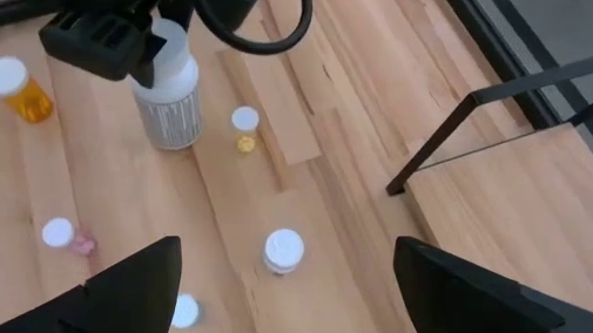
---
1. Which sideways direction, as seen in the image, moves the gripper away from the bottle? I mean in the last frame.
Right.
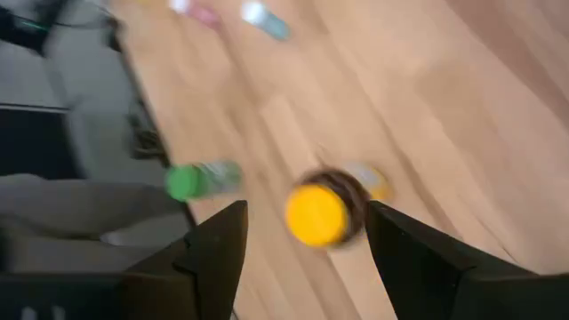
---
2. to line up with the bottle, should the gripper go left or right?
Left.
